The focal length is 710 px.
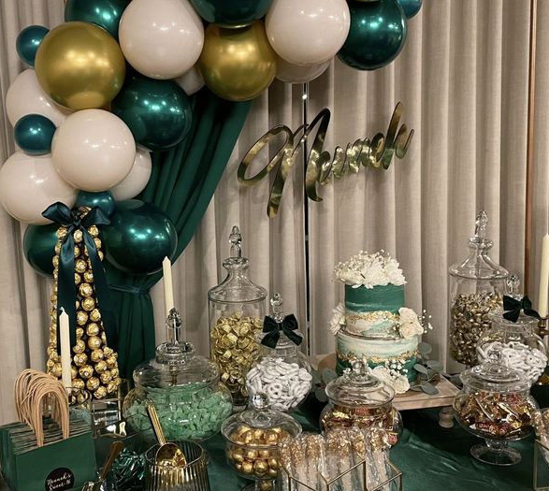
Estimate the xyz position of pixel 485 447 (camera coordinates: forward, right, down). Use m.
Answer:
(1.59, 0.48, 0.46)

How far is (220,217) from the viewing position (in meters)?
2.16

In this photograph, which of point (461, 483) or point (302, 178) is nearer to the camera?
point (461, 483)

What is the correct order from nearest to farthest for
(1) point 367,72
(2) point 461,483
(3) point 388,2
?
1. (2) point 461,483
2. (3) point 388,2
3. (1) point 367,72

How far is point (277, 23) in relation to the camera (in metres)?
1.63

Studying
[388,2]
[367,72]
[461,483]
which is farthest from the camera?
[367,72]

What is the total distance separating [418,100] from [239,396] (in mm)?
1063

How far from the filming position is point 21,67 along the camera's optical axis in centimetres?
196

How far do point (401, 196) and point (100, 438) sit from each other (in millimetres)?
1263

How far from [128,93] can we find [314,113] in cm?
65

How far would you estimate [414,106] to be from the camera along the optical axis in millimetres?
2191

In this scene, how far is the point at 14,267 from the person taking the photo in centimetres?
202

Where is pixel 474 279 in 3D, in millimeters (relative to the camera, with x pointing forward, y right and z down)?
(1875, 532, 90)

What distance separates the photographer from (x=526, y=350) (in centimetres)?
165

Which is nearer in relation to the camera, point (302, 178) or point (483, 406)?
point (483, 406)

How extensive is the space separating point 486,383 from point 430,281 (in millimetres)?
840

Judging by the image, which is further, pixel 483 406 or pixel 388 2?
pixel 388 2

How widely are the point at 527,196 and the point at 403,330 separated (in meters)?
0.79

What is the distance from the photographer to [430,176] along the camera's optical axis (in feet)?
7.37

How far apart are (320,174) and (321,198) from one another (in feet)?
0.26

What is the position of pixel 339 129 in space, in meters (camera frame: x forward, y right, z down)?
(2.19, 0.20, -0.36)

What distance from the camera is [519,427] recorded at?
146 cm

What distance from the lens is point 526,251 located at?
7.21ft
